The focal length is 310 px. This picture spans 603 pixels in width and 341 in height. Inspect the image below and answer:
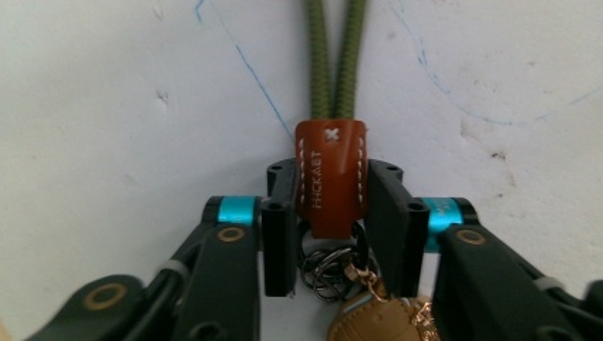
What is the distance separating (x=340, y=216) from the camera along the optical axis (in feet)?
0.288

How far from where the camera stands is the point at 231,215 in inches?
3.04

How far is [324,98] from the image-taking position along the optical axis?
0.312 feet

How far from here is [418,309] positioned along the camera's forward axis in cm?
11.0

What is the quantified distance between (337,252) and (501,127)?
7.2 cm

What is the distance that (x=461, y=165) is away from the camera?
0.110 metres

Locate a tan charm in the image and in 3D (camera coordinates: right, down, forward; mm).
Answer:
[373,324], at (25, 54, 108)

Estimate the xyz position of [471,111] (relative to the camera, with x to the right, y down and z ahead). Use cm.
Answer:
(5.9, -2.1, 10.8)

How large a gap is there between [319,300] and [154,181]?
0.076m

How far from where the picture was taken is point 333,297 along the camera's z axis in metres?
0.113

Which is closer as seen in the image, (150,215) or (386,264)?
(386,264)

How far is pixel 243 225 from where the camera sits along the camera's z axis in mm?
74

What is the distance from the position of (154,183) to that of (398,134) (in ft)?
0.296

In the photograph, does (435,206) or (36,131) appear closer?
(435,206)

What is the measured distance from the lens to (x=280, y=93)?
108 millimetres

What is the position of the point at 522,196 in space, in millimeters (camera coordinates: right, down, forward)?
(80, 9, 111)

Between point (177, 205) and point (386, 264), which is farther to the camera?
point (177, 205)

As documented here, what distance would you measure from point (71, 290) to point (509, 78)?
180 millimetres
